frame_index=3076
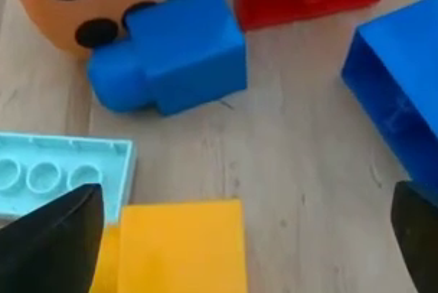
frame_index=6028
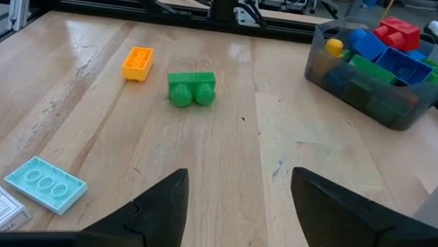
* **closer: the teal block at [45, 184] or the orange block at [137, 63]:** the teal block
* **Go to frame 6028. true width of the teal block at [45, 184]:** 3.5 cm
